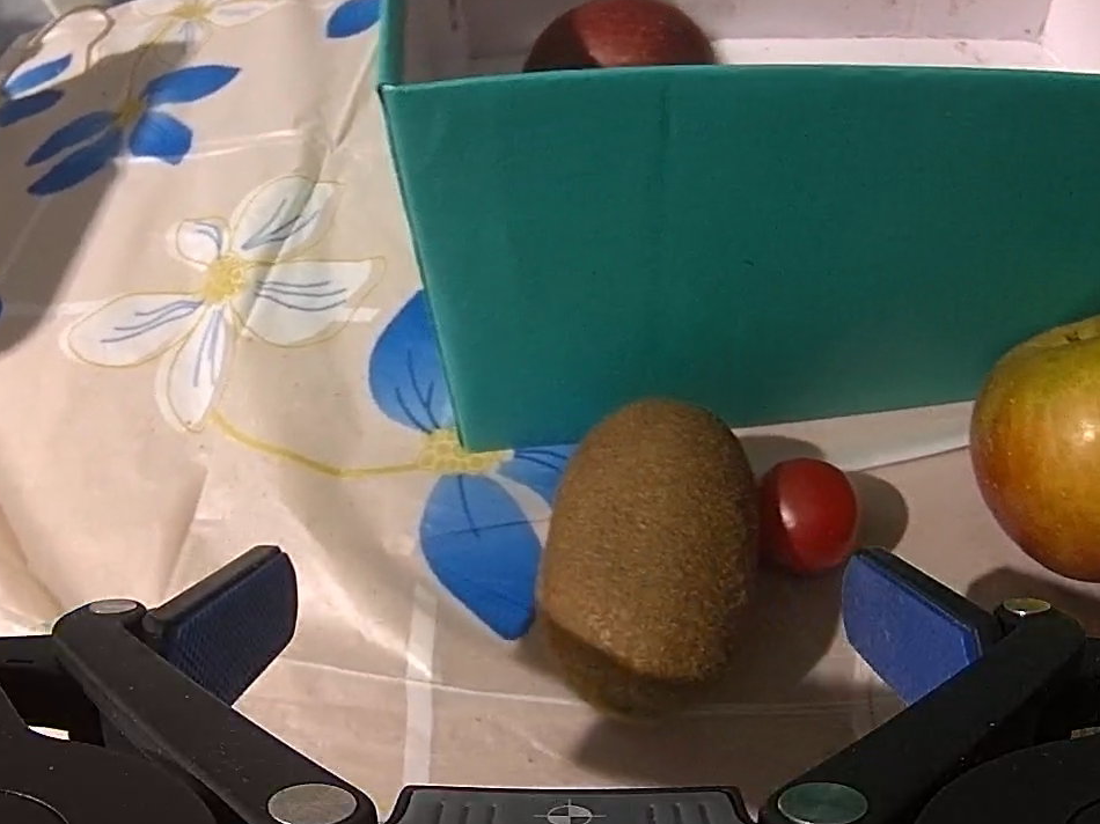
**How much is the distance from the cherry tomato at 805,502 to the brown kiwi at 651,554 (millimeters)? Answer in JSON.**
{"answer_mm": 44}

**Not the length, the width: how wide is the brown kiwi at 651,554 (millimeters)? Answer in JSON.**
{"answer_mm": 42}

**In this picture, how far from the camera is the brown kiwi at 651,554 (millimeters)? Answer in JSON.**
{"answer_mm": 165}

